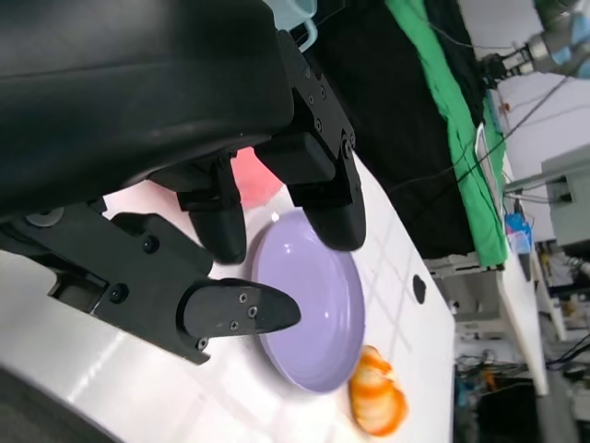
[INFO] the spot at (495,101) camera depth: 153 centimeters
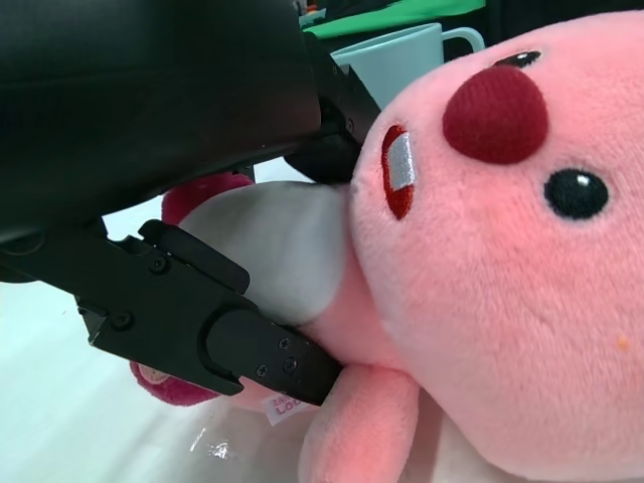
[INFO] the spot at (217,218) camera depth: 12 centimeters
